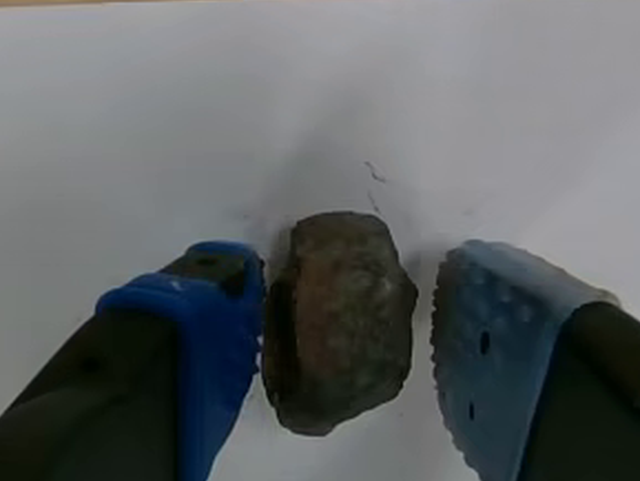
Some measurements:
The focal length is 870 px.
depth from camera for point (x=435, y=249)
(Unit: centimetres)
Somewhere near 12.4 cm.

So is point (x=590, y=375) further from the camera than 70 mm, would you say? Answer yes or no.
Yes.

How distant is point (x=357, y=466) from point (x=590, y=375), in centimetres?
Best guess: 4.8 cm.

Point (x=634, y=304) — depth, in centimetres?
Approximately 13.0 cm.

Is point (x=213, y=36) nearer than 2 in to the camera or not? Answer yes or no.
No.

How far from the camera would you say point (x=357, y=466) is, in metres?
I'd estimate 0.138 m.

